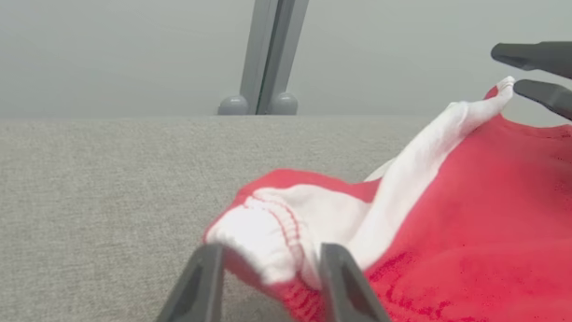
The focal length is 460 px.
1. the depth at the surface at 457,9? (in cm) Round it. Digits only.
64
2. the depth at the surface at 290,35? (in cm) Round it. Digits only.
58
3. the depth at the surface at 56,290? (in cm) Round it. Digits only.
15
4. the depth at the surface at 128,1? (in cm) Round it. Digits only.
47
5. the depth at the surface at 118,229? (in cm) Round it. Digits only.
18
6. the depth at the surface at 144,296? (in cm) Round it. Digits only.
15
